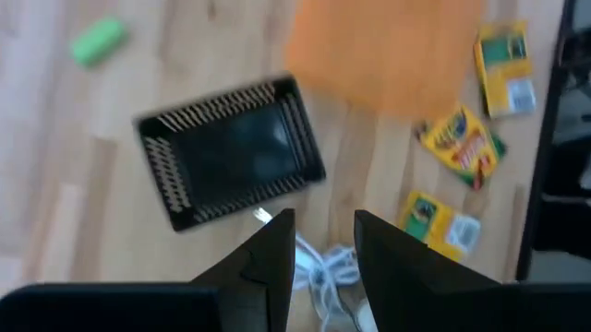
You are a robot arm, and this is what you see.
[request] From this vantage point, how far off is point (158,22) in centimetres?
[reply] 31.8 cm.
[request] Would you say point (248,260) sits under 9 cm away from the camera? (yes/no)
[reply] Yes.
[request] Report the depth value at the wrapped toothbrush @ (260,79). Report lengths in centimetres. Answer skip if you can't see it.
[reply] skip
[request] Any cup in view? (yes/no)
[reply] No.
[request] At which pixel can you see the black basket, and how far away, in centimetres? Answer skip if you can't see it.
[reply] (231,152), 32.9 cm
